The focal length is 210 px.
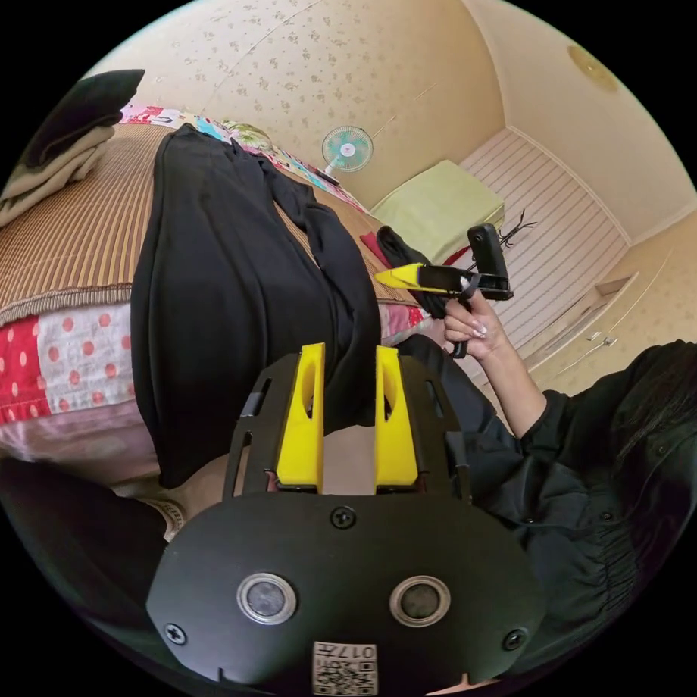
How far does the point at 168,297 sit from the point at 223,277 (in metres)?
0.06

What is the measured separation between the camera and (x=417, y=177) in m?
2.17

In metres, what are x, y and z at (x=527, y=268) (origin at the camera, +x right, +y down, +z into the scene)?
(2.289, -1.038, 2.039)

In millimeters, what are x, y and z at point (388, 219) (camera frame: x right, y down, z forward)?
(504, -1665, 2437)

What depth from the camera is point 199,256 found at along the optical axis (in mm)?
166

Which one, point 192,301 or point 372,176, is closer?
point 192,301

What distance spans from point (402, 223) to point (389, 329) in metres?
2.49

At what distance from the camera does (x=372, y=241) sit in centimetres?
73.3

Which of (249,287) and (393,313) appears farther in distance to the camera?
(393,313)

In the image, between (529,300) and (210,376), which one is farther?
(529,300)

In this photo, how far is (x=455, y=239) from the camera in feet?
6.97

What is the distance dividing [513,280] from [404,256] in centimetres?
248.5

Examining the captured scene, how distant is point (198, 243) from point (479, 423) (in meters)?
0.55

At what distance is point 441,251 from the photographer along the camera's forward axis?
7.307 ft

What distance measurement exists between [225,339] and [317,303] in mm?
135

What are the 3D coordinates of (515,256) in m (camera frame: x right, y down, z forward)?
(2.145, -1.199, 2.092)

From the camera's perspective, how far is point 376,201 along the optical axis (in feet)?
7.95

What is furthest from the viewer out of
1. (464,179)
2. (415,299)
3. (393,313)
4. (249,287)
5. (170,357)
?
(464,179)

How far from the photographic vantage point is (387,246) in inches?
28.71

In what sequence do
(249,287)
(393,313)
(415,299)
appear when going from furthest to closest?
1. (415,299)
2. (393,313)
3. (249,287)

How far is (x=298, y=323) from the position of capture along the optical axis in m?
0.25

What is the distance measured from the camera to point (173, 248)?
0.15 meters

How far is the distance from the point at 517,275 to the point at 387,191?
2.01 m
